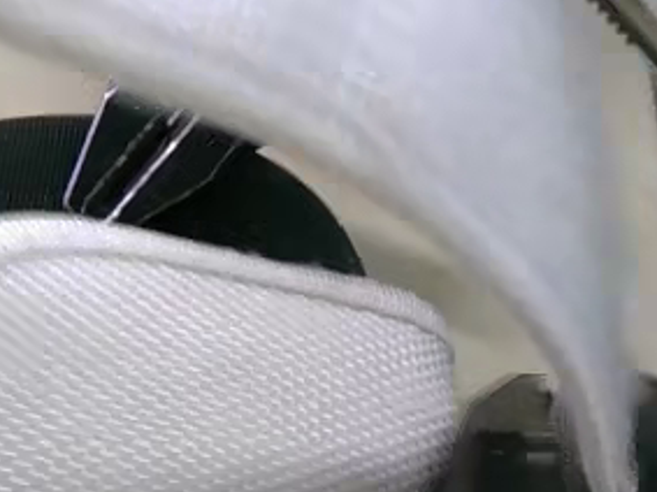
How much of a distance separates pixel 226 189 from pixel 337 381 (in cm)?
6.9

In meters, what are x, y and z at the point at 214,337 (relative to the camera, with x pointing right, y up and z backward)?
(-0.010, -0.009, -0.089)

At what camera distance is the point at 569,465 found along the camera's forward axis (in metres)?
0.07

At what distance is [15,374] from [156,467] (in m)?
0.01

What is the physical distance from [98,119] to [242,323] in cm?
6.8

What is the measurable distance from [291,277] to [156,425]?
19mm

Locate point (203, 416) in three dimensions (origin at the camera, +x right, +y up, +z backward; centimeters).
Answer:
(-1.1, -1.6, -8.5)

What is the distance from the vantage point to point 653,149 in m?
0.23

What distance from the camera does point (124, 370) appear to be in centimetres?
8.6

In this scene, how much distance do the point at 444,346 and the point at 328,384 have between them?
12 millimetres

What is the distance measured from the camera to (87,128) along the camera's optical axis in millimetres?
149

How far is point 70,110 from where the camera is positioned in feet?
0.50

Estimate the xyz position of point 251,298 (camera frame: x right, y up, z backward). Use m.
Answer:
(-0.007, -0.005, -0.092)

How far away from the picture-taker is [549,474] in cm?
6.9

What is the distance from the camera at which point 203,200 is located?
0.15 metres

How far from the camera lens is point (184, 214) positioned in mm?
147

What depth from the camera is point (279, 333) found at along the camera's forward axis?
0.294ft
